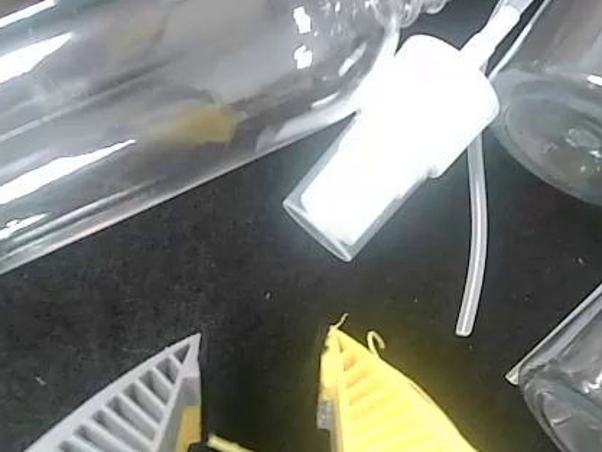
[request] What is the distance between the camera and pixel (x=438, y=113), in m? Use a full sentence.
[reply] Relative to the camera, pixel (x=438, y=113) sits at a depth of 0.132 m.
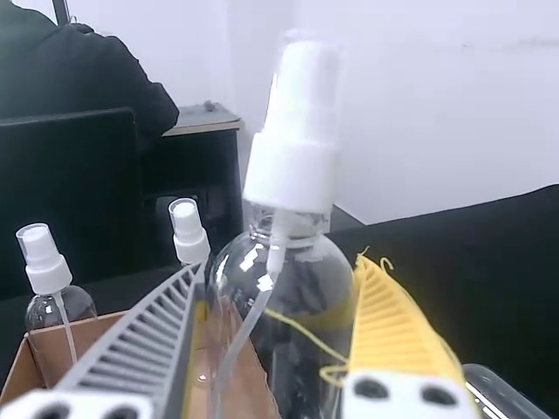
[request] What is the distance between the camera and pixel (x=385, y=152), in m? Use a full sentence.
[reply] Relative to the camera, pixel (x=385, y=152) sits at a depth of 1.005 m.
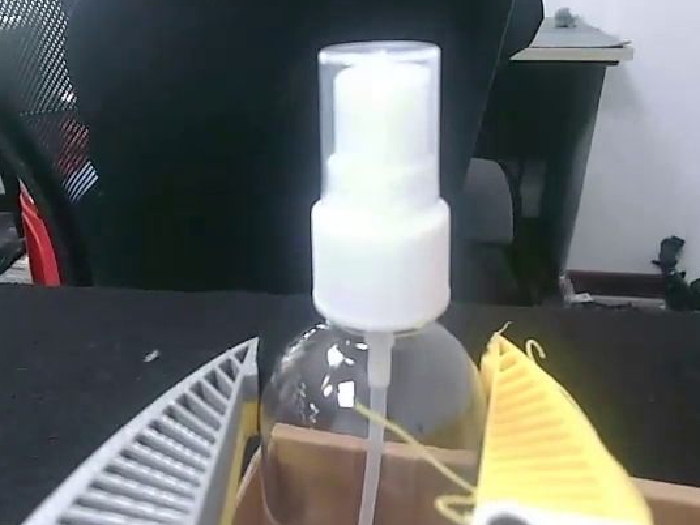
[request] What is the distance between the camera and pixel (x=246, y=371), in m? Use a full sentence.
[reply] Relative to the camera, pixel (x=246, y=371) sits at a depth of 0.114 m.
